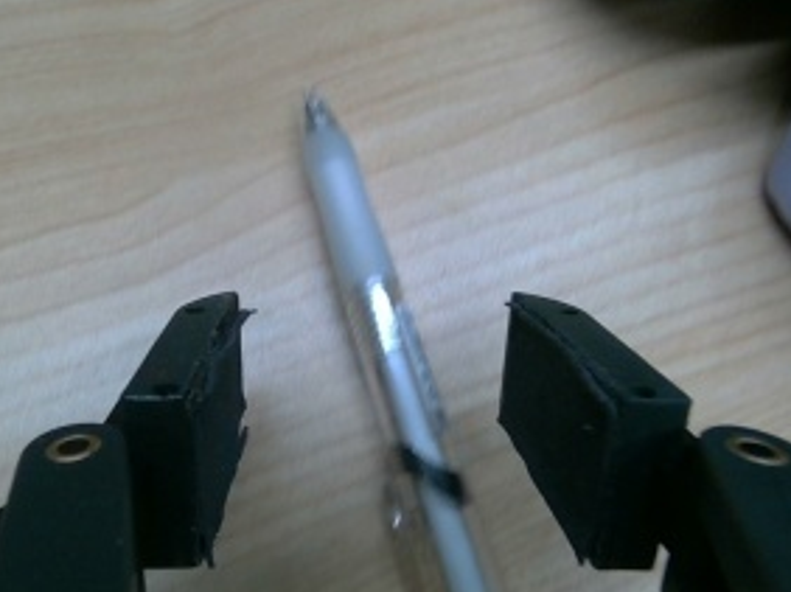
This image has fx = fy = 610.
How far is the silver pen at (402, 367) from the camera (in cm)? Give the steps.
Real size ≈ 1.1 cm
Edges: (369, 379), (424, 360)
Size in pixels = √((424 - 369)² + (379 - 360)²) = 58 px
Distance = focal length · real size / size in pixels = 610 · 1.1 / 58 = 11.6 cm
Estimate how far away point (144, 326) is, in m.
0.123
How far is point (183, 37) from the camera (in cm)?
15.9
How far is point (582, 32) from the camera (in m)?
0.162
